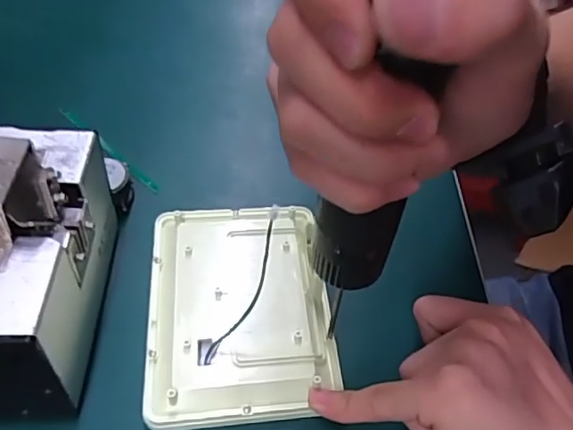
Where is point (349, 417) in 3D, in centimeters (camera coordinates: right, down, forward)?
(3.0, 9.6, 26.0)

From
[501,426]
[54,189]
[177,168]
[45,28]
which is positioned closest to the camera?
[501,426]

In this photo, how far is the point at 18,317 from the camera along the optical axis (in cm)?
22.2

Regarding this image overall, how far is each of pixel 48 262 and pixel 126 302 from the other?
0.277 feet

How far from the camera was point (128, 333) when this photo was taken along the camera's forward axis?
12.11 inches

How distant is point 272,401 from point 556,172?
17.3 centimetres

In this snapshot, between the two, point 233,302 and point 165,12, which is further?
point 165,12

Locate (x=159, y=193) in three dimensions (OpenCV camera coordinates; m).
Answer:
(-0.086, -0.015, 0.378)

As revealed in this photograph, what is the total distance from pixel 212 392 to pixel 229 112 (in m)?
0.243

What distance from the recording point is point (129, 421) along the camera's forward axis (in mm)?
276

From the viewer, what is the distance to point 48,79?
45.2 cm

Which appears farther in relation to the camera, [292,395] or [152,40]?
[152,40]

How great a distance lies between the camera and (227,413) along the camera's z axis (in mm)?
273

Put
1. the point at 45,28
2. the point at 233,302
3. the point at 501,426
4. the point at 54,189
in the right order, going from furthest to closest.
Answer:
the point at 45,28
the point at 233,302
the point at 54,189
the point at 501,426

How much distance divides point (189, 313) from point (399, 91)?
0.624ft

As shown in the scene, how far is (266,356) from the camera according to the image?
0.934 ft

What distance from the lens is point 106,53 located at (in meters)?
0.471

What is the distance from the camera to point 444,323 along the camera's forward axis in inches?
11.21

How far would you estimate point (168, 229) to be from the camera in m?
0.345

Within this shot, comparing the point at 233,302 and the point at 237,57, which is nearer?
the point at 233,302

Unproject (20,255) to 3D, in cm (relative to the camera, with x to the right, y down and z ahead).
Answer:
(-11.3, 1.7, 24.3)

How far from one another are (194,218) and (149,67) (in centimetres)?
18.1

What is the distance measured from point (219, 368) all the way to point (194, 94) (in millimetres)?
252
